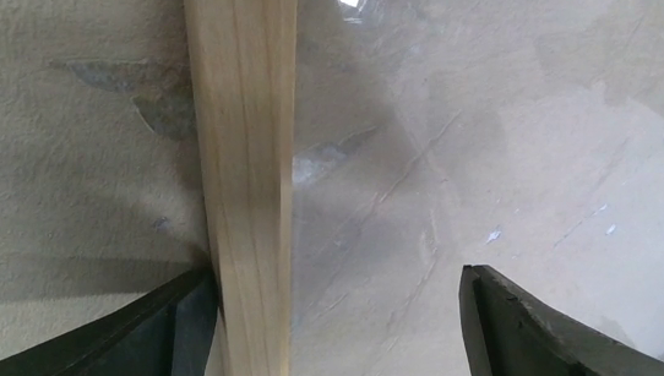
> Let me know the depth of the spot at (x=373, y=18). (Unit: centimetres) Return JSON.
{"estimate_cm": 12}
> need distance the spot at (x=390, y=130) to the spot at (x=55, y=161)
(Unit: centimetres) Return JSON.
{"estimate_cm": 8}
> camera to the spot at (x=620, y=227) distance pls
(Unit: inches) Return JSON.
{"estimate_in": 9}
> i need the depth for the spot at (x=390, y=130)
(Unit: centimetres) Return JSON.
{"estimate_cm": 14}
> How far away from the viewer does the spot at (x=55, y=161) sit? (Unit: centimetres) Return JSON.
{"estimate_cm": 11}
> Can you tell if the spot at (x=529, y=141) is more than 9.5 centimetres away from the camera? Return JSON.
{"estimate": true}
